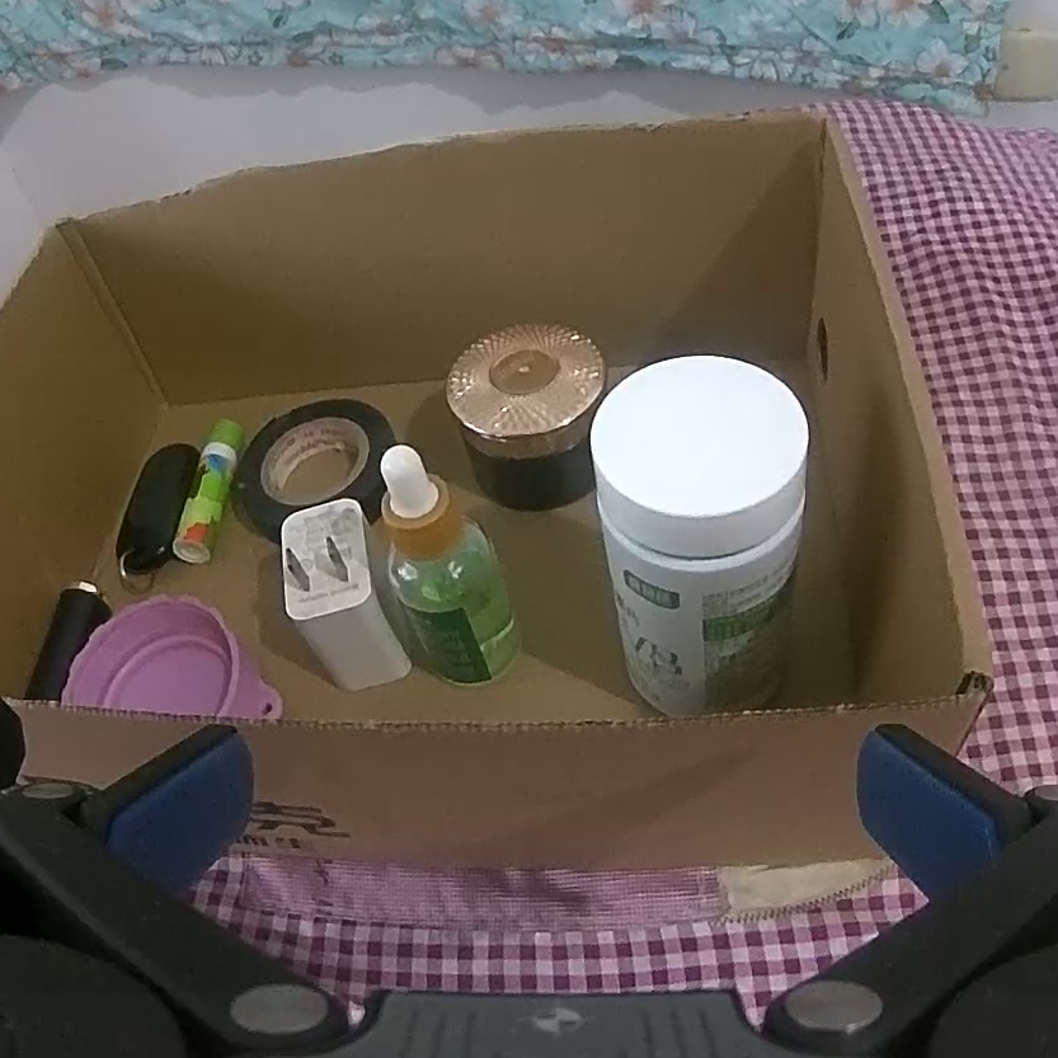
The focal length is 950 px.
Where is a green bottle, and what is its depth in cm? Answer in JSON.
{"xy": [448, 584], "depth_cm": 25.7}
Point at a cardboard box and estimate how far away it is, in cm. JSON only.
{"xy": [258, 292], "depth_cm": 36.7}
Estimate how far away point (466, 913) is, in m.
0.246
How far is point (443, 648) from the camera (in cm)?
27.9
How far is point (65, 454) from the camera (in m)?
0.350
